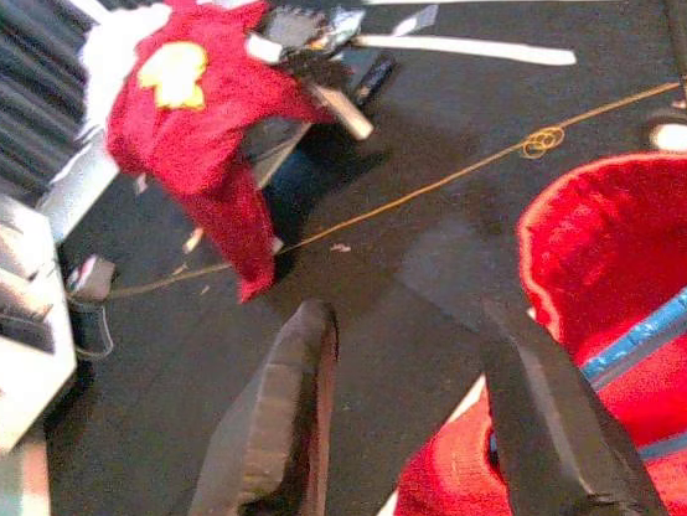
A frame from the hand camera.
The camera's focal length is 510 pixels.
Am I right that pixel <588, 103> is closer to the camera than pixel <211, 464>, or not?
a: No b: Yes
a
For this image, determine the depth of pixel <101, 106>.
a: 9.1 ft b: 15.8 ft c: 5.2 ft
c
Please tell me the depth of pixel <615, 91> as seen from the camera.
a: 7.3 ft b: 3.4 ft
b
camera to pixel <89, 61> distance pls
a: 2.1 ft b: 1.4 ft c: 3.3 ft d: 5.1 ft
d
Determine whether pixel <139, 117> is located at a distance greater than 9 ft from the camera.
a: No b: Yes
a
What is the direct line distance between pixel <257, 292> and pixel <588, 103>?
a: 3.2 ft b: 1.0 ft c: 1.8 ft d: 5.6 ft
a
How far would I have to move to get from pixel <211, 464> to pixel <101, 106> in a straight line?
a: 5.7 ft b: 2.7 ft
a
